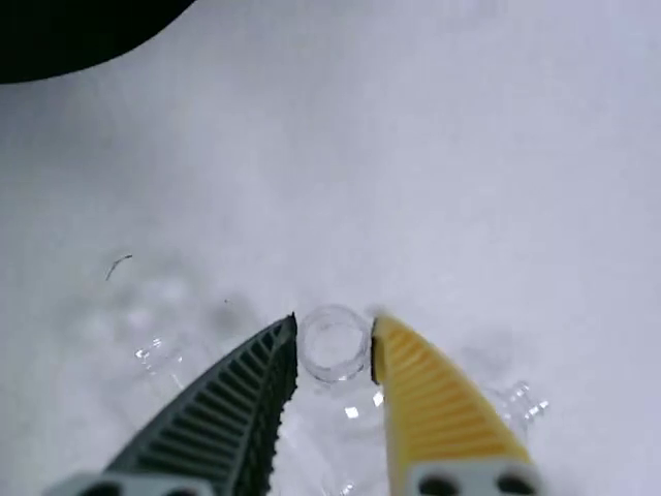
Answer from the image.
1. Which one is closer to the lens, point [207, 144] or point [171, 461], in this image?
Point [171, 461] is in front.
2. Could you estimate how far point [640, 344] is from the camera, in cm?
Close to 25.2 cm.
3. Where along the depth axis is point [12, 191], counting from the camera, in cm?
It's about 17.7 cm away.
